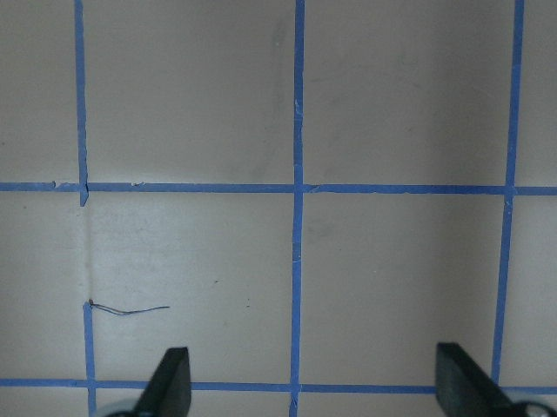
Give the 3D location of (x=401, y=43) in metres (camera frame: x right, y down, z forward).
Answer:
(0.133, -0.181, 0.443)

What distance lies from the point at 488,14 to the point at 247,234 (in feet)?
1.179

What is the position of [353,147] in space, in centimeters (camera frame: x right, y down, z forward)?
(8.3, -6.9, 45.6)

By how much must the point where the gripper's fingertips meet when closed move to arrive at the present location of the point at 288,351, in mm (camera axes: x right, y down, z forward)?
(-2, 113, 324)

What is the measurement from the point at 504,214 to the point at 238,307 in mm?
325

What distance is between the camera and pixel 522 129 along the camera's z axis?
45.1cm

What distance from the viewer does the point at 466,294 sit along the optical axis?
473 mm

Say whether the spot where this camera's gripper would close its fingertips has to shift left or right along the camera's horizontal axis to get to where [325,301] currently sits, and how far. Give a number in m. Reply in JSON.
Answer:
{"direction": "right", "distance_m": 0.042}

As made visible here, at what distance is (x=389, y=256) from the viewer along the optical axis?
469 mm

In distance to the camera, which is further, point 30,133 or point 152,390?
point 30,133

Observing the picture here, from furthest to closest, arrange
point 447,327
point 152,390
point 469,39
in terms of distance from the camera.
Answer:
point 447,327, point 469,39, point 152,390

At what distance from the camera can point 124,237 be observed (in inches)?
18.59

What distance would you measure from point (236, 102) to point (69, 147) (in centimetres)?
19.8

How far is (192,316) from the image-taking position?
0.481 metres

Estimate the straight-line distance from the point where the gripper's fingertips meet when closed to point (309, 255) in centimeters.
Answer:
31.2

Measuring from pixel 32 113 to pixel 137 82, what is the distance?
12.6 centimetres

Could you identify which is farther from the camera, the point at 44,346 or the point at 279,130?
the point at 44,346

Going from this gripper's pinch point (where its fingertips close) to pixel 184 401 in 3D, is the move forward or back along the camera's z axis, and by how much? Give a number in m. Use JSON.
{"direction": "back", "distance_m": 0.023}

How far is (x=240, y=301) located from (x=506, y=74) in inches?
15.56

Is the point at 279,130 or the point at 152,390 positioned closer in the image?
the point at 152,390

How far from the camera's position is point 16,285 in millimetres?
481

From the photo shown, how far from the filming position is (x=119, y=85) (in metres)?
0.453

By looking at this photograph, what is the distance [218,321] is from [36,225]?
241 millimetres

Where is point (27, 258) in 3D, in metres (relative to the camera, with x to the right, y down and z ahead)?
(-0.299, 0.059, 0.477)

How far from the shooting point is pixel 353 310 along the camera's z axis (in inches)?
18.78

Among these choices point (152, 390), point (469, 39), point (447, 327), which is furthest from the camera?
point (447, 327)

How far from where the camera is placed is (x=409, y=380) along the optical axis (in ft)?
1.592
